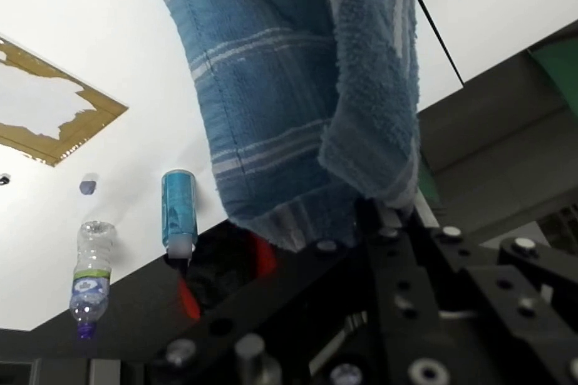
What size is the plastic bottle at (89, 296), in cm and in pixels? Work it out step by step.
Physical size ≈ 24.9 cm
Edge pixels: (84, 339), (98, 221)
Apparent size = √((98 - 84)² + (339 - 221)²) = 119 px
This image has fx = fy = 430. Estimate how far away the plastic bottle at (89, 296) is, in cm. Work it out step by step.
Depth = focal length · physical size / apparent size = 430 · 24.9 / 119 = 90.0 cm
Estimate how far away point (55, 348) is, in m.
3.689
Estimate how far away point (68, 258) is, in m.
1.064
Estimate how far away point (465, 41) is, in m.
0.760
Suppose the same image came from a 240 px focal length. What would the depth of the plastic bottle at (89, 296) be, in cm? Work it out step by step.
Depth = focal length · physical size / apparent size = 240 · 24.9 / 119 = 50.2 cm
